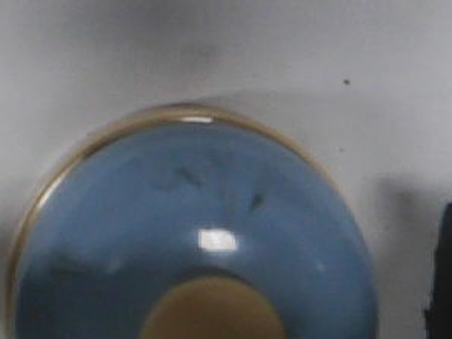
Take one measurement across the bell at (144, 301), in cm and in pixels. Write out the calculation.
Physical size ≈ 5.7 cm
Opposite edges: (8, 301), (376, 301)
Apparent size = 376 − 8 = 368 px
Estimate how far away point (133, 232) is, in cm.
10.8
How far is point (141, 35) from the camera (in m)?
0.144
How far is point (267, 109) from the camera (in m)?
0.145
